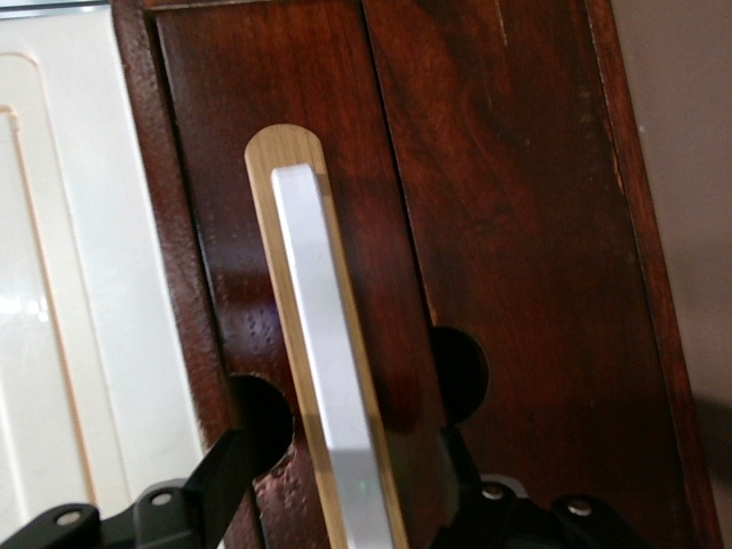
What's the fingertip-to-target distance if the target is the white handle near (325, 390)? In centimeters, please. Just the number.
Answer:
3.1
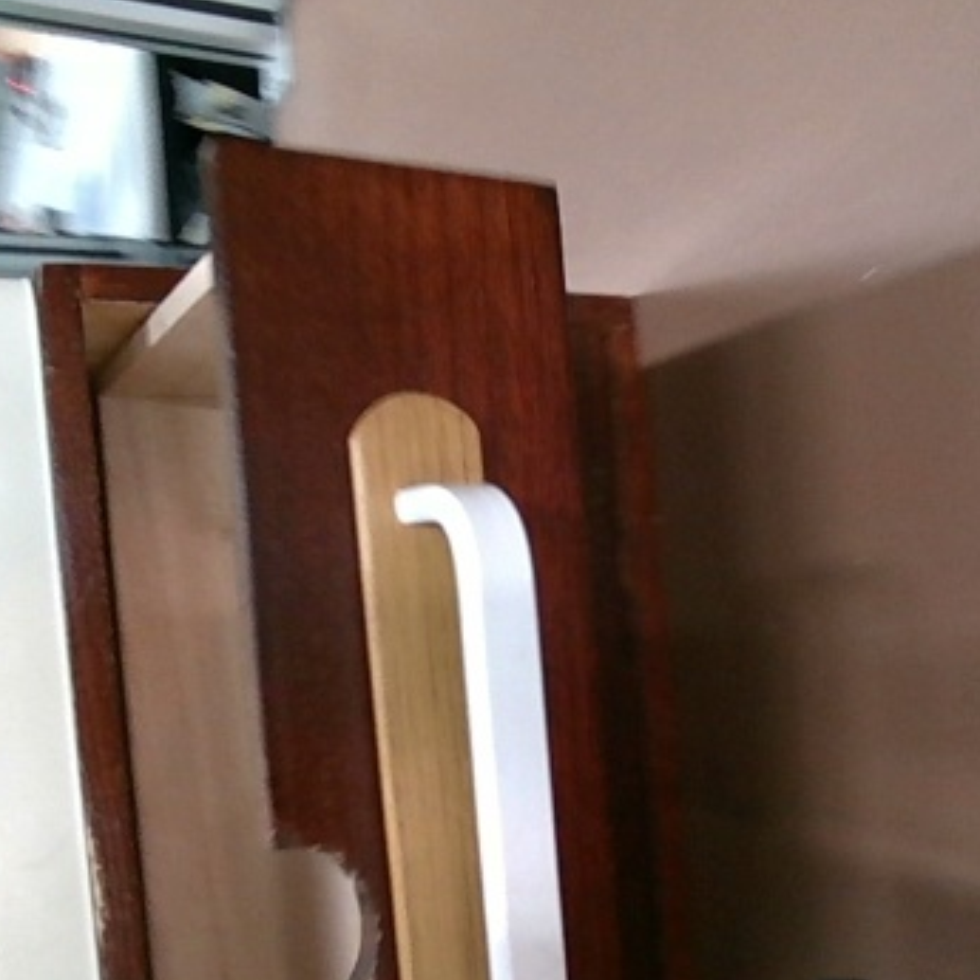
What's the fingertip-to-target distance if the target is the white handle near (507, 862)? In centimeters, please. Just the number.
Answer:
4.1
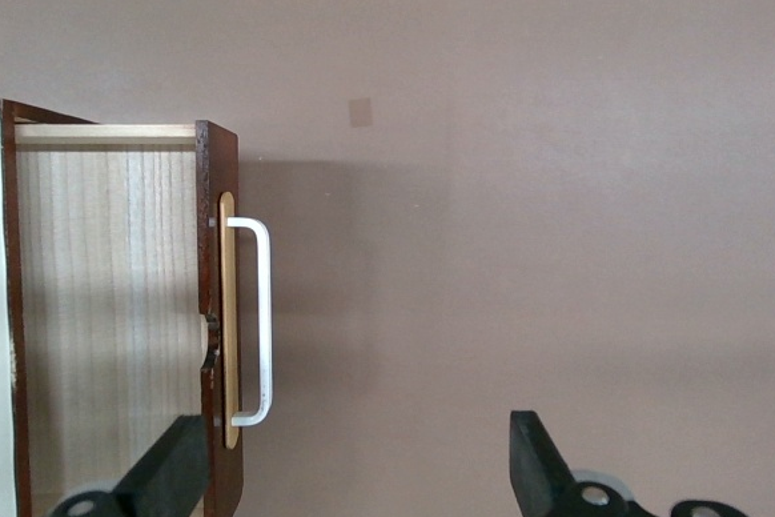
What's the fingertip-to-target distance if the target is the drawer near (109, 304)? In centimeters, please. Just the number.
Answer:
33.3
